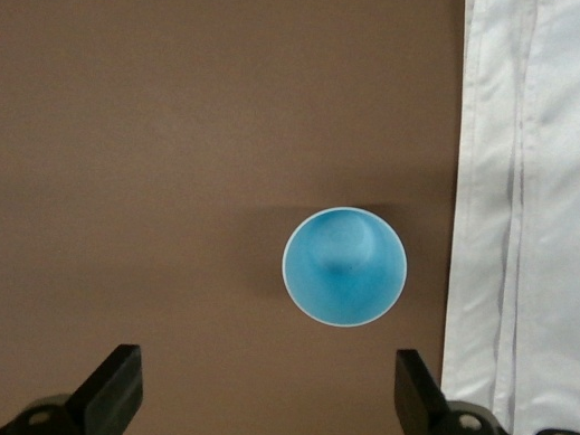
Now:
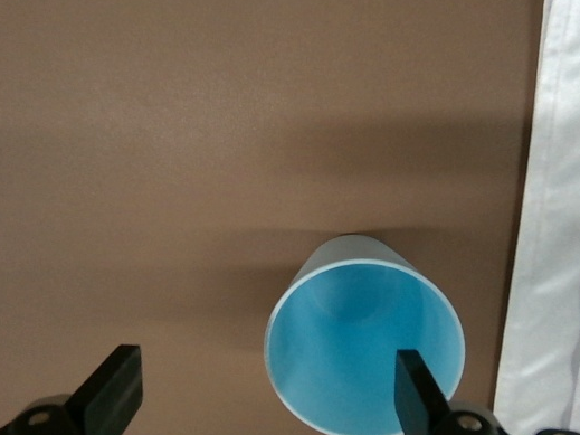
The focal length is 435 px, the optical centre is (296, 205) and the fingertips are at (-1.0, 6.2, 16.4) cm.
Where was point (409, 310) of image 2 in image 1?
[379, 259]
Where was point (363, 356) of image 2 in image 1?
[347, 292]
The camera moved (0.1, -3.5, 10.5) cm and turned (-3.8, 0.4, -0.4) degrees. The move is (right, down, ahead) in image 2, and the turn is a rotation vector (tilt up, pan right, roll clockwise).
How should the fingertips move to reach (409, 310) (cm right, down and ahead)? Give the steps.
Match in image 1: (379, 259)
Lens distortion: small
Corrected for the turn = (379, 259) rotated by (3.8, -0.4, 0.4) degrees = (375, 230)
Shift in y = 230 − 310 = -80 px
Pixels from centre = 230 − 205 = 25 px
Depth = (focal length × move down − pixels from centre × move ahead) / shift = (435 × (-3.5) − 25 × 10.5) / (-80) = (-1522.5 − 262.5) / (-80) = -1785 / (-80) = 22.3 cm
Right of the camera = (x − centre x) × depth / focal length = (409 − 296) × 22.3 / 435 = 5.8 cm
Down from the camera = (y − centre y) × depth / focal length = (310 − 205) × 22.3 / 435 = 5.4 cm
From the fingertips = (right, down, depth) − fingertips = (5.8, 5.4, 22.3) − (-1.0, 6.2, 16.4) = (6.8, -0.8, 5.9) cm
Is that point where the fingertips would close? no
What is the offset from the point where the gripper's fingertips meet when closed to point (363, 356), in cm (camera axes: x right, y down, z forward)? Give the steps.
Match in image 1: (347, 292)
Lens distortion: small
Corrected for the turn = (347, 292) rotated by (3.8, -0.4, 0.4) degrees = (343, 263)
Shift in y = 263 − 356 = -93 px
Pixels from centre = 263 − 205 = 58 px
Depth = (focal length × move down − pixels from centre × move ahead) / shift = (435 × (-3.5) − 58 × 10.5) / (-93) = (-1522.5 − 609) / (-93) = -2131.5 / (-93) = 22.9 cm
Right of the camera = (x − centre x) × depth / focal length = (363 − 296) × 22.9 / 435 = 3.5 cm
Down from the camera = (y − centre y) × depth / focal length = (356 − 205) × 22.9 / 435 = 7.9 cm
From the fingertips = (right, down, depth) − fingertips = (3.5, 7.9, 22.9) − (-1.0, 6.2, 16.4) = (4.5, 1.7, 6.5) cm
Is that point where the fingertips would close? no
